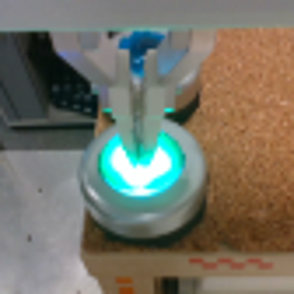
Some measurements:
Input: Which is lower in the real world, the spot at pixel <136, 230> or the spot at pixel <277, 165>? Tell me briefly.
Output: It's the spot at pixel <277, 165>.
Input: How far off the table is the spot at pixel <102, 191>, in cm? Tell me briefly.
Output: Its height is 3.4 cm.
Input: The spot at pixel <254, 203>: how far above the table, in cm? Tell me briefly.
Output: Its height is 0.0 cm.
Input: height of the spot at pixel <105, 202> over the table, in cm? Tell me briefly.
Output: It's 3.3 cm up.
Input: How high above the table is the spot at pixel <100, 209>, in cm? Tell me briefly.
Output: It's 2.9 cm up.
